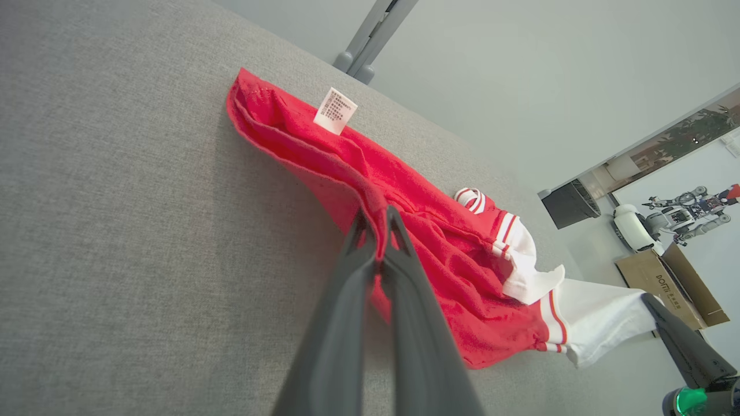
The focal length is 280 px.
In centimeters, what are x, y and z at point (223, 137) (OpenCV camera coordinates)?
(-11.1, -4.8, 21.5)

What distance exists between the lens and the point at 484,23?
69.5cm

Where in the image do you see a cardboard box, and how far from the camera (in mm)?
[671,289], 1943 mm

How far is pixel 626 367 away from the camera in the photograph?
1.654 ft

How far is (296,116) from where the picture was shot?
0.218m

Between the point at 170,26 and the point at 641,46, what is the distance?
44.10 inches

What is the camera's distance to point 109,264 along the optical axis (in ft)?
0.462

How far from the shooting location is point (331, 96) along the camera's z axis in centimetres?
21.6

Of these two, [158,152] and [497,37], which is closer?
[158,152]

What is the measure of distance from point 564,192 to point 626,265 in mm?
1744

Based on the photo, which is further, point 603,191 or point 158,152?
point 603,191

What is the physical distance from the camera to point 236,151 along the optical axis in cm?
21.5

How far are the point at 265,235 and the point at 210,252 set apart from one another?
0.036 metres

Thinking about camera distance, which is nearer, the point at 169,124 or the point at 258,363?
the point at 258,363

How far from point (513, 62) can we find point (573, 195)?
76.4 centimetres

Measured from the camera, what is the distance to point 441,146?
0.453 metres

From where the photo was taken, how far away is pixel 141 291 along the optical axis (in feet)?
0.473

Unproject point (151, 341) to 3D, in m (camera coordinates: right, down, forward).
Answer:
(-0.109, 0.071, 0.138)
